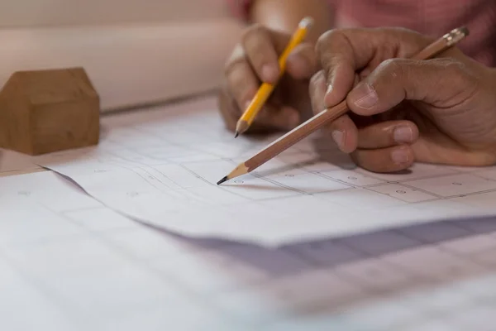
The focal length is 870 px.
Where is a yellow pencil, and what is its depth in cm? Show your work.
Position in the image: (268, 86)
Edge pixels: (235, 137), (310, 17)
Size in pixels = √((310 − 235)² + (137 − 17)²) = 142 px
Real size ≈ 10.0 cm
Depth = focal length × real size / size in pixels = 870 × 10.0 / 142 = 61.3 cm
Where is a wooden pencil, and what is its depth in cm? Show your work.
Position in the image: (331, 114)
Edge pixels: (217, 184), (468, 30)
Size in pixels = √((468 − 217)² + (184 − 30)²) = 294 px
Real size ≈ 17.9 cm
Depth = focal length × real size / size in pixels = 870 × 17.9 / 294 = 53.0 cm
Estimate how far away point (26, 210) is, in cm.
48.0
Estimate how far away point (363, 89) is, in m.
0.52
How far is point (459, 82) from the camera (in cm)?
53.3
